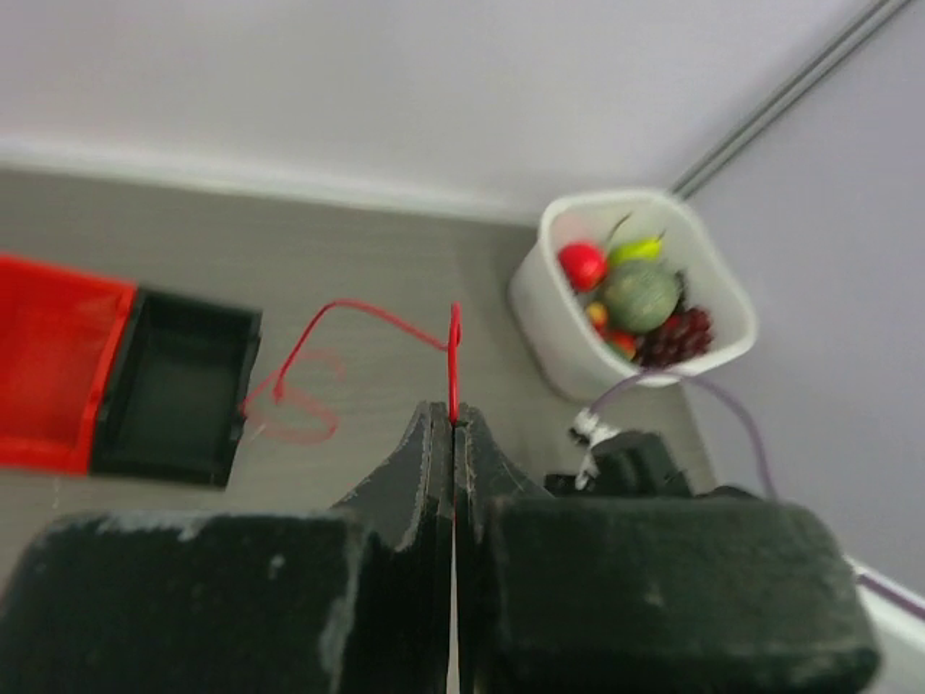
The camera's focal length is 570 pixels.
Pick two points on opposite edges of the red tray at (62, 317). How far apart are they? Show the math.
Actual span ≈ 18.1 cm
Opposite edges: (23, 465), (68, 269)
Span in pixels = sqrt((68 - 23)^2 + (465 - 269)^2) = 201 px
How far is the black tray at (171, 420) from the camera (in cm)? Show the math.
Actual span ≈ 17.6 cm
Opposite edges: (159, 477), (193, 300)
Span in pixels = sqrt((193 - 159)^2 + (477 - 300)^2) = 180 px
Depth = focal length * actual span / span in pixels = 570 * 17.6 / 180 = 55.7 cm
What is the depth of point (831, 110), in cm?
78.1
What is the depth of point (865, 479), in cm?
74.8
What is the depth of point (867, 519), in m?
0.74
